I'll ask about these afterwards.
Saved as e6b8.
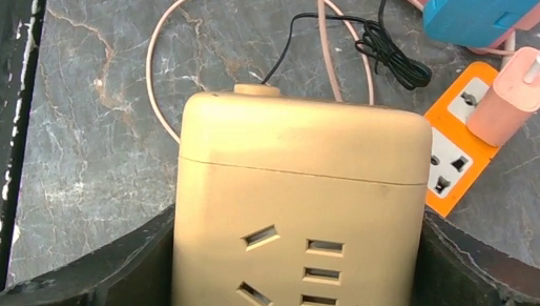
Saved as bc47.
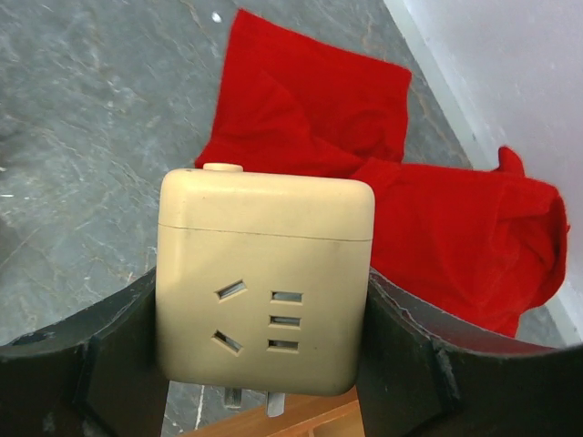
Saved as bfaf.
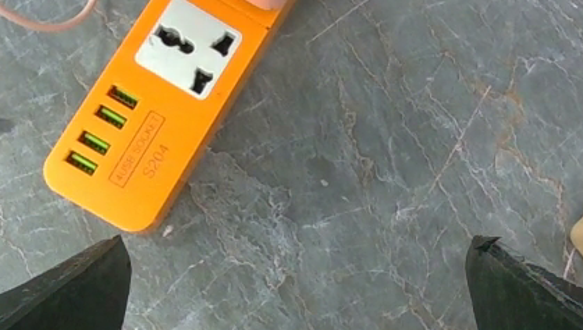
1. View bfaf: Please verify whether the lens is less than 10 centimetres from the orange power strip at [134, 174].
no
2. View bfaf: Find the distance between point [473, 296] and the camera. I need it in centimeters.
14 centimetres
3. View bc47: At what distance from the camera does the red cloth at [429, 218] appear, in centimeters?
27 centimetres
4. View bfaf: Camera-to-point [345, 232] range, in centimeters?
28 centimetres
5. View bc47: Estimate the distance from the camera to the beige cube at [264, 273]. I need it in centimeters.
10 centimetres
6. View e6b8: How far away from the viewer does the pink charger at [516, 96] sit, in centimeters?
23 centimetres
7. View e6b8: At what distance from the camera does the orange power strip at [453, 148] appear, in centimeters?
27 centimetres
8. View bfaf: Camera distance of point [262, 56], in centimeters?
29 centimetres
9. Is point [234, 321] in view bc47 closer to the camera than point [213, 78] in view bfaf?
yes
